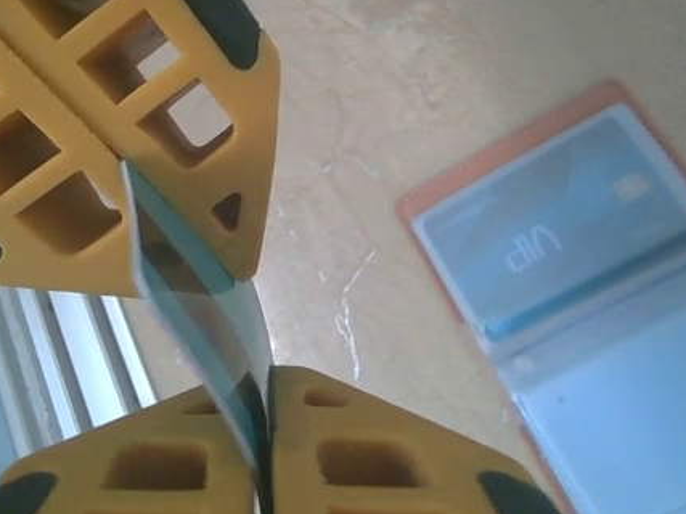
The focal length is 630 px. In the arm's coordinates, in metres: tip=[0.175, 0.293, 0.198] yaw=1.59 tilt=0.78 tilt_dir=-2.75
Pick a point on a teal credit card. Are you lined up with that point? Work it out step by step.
Teal credit card: at (219, 336)
Spot straight below the gripper: (426, 356)
Offset right in the image ≈ 0.004 m
Offset up in the image ≈ 0.009 m
Image right, in the arm's axes = (cos(yaw), sin(yaw)) = (cos(1.59), sin(1.59)) = (-0.019, 1.000)
Image up, in the arm's axes = (-sin(yaw), cos(yaw)) = (-1.000, -0.019)
Move = offset right · image right + offset up · image up = 0.004 · (-0.019, 1.000) + 0.009 · (-1.000, -0.019) = (-0.009, 0.004) m
Goal = tip + move = (0.175, 0.293) + (-0.009, 0.004) = (0.166, 0.297) m
Distance to move = √((-0.009)² + 0.004²) = 0.010 m
Lined up (within 0.02 m)? 0.010 < 0.02, so yes
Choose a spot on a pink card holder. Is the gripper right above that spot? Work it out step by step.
Pink card holder: at (620, 320)
Spot straight below the gripper: (426, 356)
Offset right in the image ≈ 0.073 m
Offset up in the image ≈ 0.014 m
Image right, in the arm's axes = (cos(yaw), sin(yaw)) = (cos(1.59), sin(1.59)) = (-0.019, 1.000)
Image up, in the arm's axes = (-sin(yaw), cos(yaw)) = (-1.000, -0.019)
Move = offset right · image right + offset up · image up = 0.073 · (-0.019, 1.000) + 0.014 · (-1.000, -0.019) = (-0.015, 0.073) m
Goal = tip + move = (0.175, 0.293) + (-0.015, 0.073) = (0.160, 0.366) m
Distance to move = √((-0.015)² + 0.073²) = 0.075 m
Lined up (within 0.02 m)? 0.075 ≥ 0.02, so no
